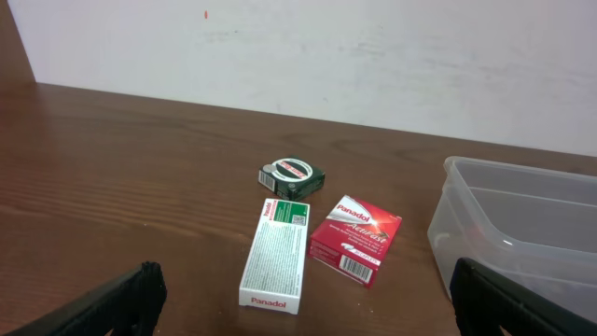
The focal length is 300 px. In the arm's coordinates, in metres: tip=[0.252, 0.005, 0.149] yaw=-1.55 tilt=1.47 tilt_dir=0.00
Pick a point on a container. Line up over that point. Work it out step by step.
Container: at (515, 220)
Spot straight below the gripper: below the picture
Gap right in the picture ≈ 0.273 m
Gap up in the picture ≈ 0.205 m
Picture right, in the arm's axes = (cos(yaw), sin(yaw)) = (cos(-1.55), sin(-1.55)) = (0.021, -1.000)
Picture up, in the arm's axes = (-sin(yaw), cos(yaw)) = (1.000, 0.021)
Move = gap right × picture right + gap up × picture up = 0.273 × (0.021, -1.000) + 0.205 × (1.000, 0.021) = (0.211, -0.269) m
Target = tip + move = (0.252, 0.005) + (0.211, -0.269) = (0.463, -0.264) m
Length of the move = √(0.211² + (-0.269)²) = 0.342 m
Lined up already (within 0.02 m)? 0.342 ≥ 0.02, so no
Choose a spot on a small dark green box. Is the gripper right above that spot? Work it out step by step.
Small dark green box: at (291, 177)
Spot straight below the gripper: below the picture
Gap right in the picture ≈ 0.007 m
Gap up in the picture ≈ 0.256 m
Picture right, in the arm's axes = (cos(yaw), sin(yaw)) = (cos(-1.55), sin(-1.55)) = (0.021, -1.000)
Picture up, in the arm's axes = (-sin(yaw), cos(yaw)) = (1.000, 0.021)
Move = gap right × picture right + gap up × picture up = 0.007 × (0.021, -1.000) + 0.256 × (1.000, 0.021) = (0.256, -0.002) m
Target = tip + move = (0.252, 0.005) + (0.256, -0.002) = (0.508, 0.003) m
Length of the move = √(0.256² + (-0.002)²) = 0.256 m
Lined up (within 0.02 m)? 0.256 ≥ 0.02, so no
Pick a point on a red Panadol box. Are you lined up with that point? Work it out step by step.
Red Panadol box: at (353, 236)
Spot straight below the gripper: below the picture
Gap right in the picture ≈ 0.071 m
Gap up in the picture ≈ 0.158 m
Picture right, in the arm's axes = (cos(yaw), sin(yaw)) = (cos(-1.55), sin(-1.55)) = (0.021, -1.000)
Picture up, in the arm's axes = (-sin(yaw), cos(yaw)) = (1.000, 0.021)
Move = gap right × picture right + gap up × picture up = 0.071 × (0.021, -1.000) + 0.158 × (1.000, 0.021) = (0.159, -0.068) m
Target = tip + move = (0.252, 0.005) + (0.159, -0.068) = (0.411, -0.063) m
Length of the move = √(0.159² + (-0.068)²) = 0.173 m
Lined up (within 0.02 m)? 0.173 ≥ 0.02, so no
